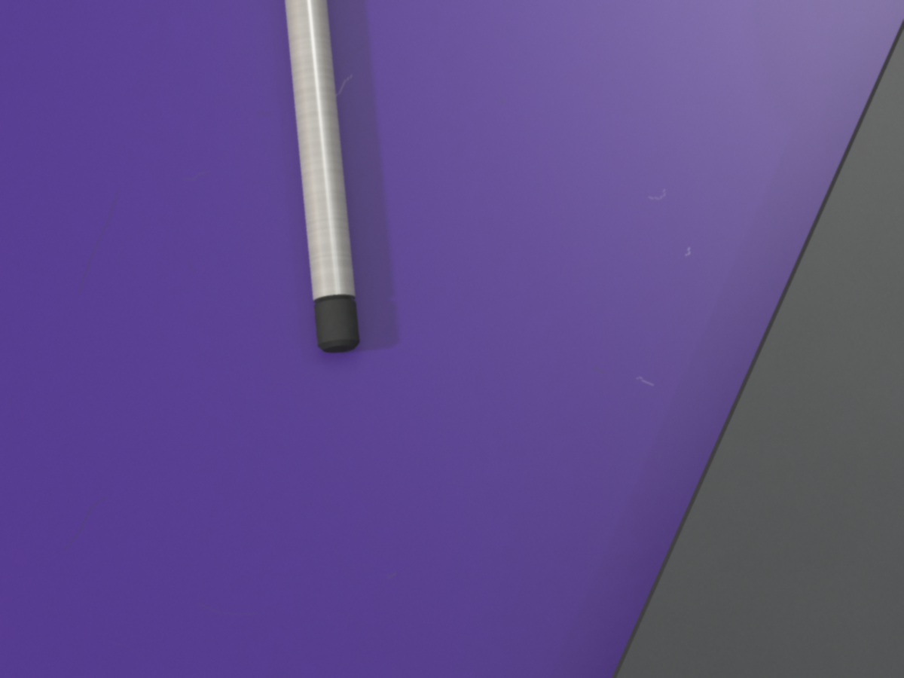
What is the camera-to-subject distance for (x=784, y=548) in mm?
738

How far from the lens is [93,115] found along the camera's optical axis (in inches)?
31.04

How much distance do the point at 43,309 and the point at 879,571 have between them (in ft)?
0.569

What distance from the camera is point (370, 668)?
76.4cm

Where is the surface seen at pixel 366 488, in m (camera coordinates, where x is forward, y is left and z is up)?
(0.772, 0.017, -0.029)

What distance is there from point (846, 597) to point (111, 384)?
15.2 centimetres

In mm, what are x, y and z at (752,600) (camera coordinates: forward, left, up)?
(736, -56, -49)

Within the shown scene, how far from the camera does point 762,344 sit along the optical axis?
74.7 cm

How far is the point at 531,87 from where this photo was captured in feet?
2.592

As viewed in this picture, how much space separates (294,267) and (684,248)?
77 millimetres

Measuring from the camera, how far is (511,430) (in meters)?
0.775

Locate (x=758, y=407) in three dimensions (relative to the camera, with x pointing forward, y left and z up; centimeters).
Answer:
(74.4, -5.8, -1.3)

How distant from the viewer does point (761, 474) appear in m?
0.741

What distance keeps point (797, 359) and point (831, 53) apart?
0.077 metres

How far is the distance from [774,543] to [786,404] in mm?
27

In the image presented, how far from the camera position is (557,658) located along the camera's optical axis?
2.509 ft

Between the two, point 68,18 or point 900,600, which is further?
point 68,18

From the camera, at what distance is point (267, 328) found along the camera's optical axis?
779 mm

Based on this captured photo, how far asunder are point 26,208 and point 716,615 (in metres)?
0.162
